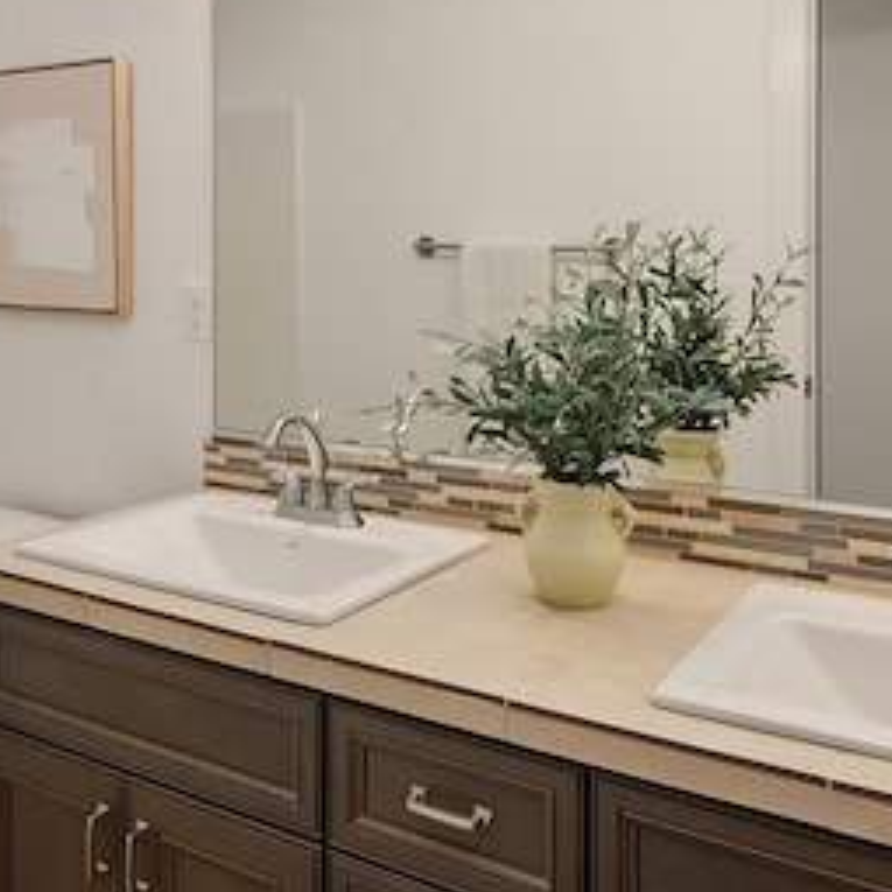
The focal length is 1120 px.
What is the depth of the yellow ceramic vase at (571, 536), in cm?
139.1
